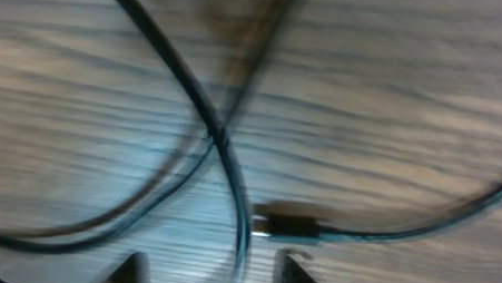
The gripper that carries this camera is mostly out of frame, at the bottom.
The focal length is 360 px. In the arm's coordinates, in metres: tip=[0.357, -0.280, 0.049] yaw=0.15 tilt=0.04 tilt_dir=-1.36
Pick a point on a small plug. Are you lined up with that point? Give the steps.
Small plug: pixel (289, 225)
Going straight down, the gripper lands at: (211, 162)
Offset right in the image ≈ 0.035 m
Offset up in the image ≈ -0.033 m
Image right, in the arm's axes = (cos(yaw), sin(yaw)) = (cos(0.15), sin(0.15)) = (0.989, 0.149)
Image up, in the arm's axes = (-sin(yaw), cos(yaw)) = (-0.149, 0.989)
Move = offset right · image right + offset up · image up = 0.035 · (0.989, 0.149) + (-0.033) · (-0.149, 0.989) = (0.040, -0.027) m
New position = tip + move = (0.357, -0.280) + (0.040, -0.027) = (0.397, -0.307) m
Length of the move = √(0.040² + (-0.027)²) = 0.048 m
Lined up (within 0.02 m)? 0.048 ≥ 0.02, so no
